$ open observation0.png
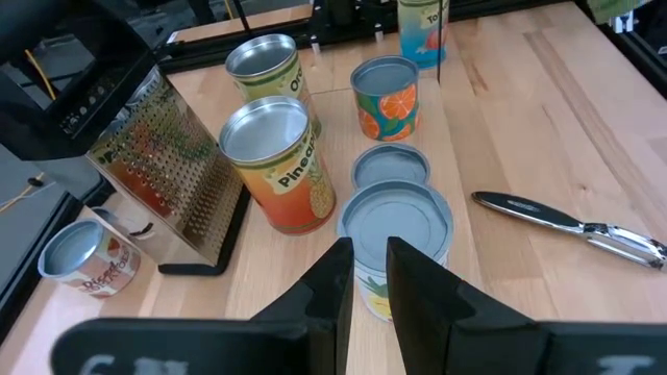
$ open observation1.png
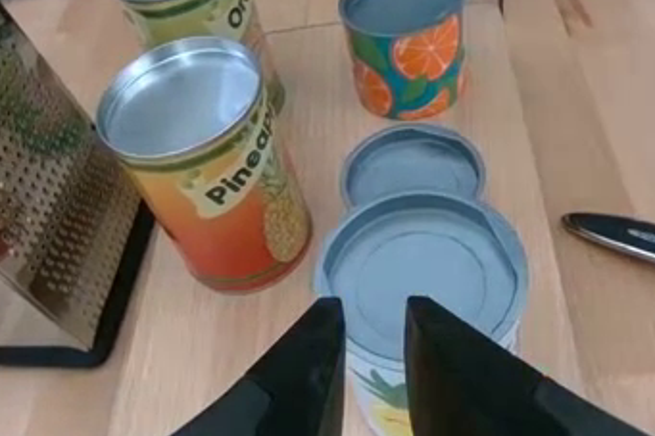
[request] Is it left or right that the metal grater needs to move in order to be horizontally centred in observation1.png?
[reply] right
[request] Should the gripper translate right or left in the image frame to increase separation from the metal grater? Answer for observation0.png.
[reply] right
